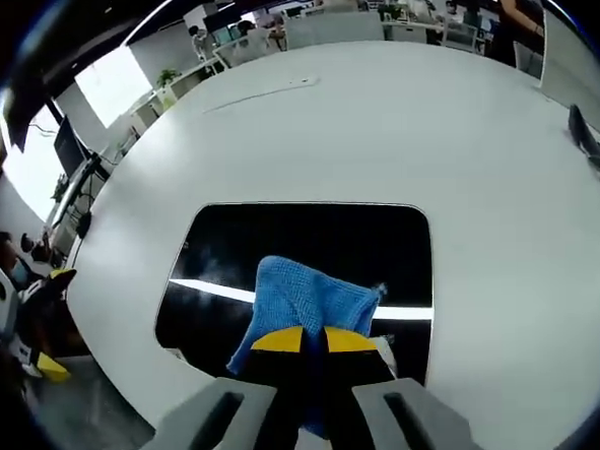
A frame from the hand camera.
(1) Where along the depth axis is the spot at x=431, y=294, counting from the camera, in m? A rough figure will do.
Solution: 0.12
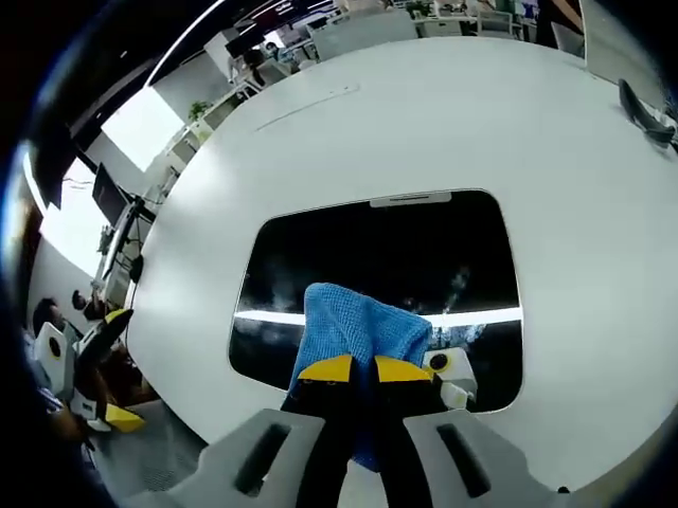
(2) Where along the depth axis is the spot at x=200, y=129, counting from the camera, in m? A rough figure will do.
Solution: 2.79
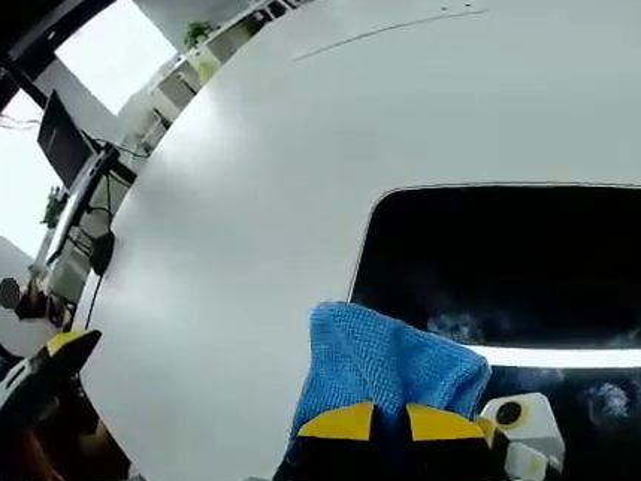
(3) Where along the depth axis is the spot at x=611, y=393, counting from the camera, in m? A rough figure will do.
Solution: 0.07
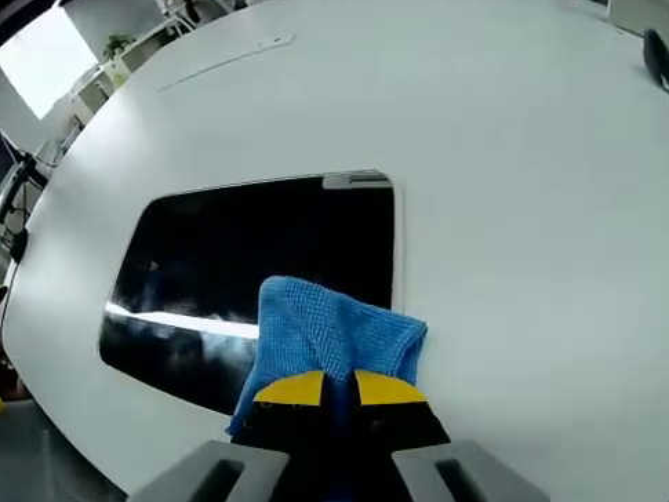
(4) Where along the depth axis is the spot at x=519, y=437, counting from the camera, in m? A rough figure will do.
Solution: 0.10
